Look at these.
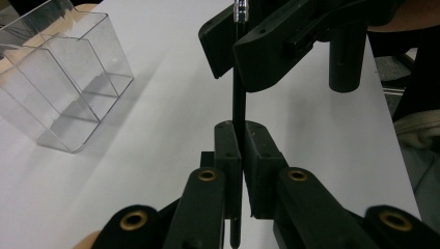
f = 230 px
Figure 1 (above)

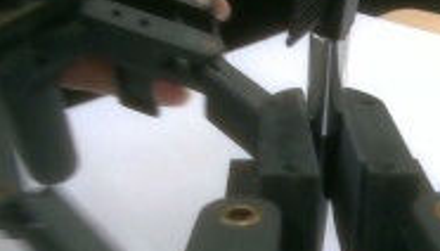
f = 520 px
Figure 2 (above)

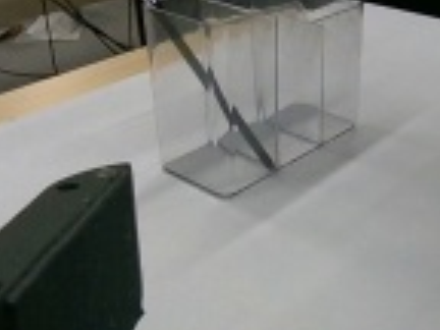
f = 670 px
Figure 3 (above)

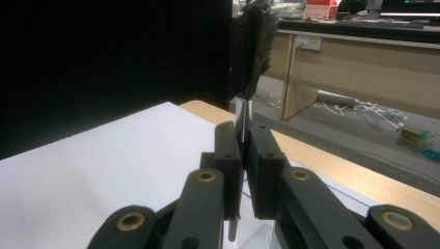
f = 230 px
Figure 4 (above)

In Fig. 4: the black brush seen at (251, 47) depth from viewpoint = 8.3 cm
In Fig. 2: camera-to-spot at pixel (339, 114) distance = 9.4 cm
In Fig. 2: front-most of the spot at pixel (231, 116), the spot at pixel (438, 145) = the spot at pixel (231, 116)
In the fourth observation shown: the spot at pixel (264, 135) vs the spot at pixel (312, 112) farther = the spot at pixel (312, 112)
